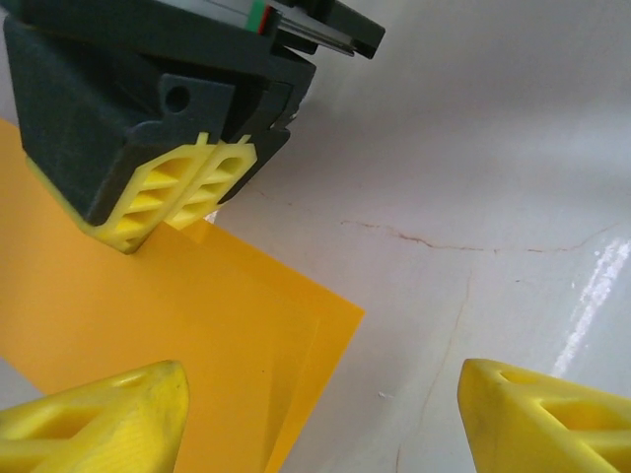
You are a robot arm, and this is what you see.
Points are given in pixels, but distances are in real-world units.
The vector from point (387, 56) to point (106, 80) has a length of 5 inches.
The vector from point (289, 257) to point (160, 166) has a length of 3 inches.
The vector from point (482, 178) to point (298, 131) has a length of 3 inches.
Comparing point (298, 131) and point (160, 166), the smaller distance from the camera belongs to point (160, 166).
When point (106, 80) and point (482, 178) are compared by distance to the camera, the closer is point (106, 80).
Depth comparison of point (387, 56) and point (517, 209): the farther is point (387, 56).
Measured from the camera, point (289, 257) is 6 inches away.
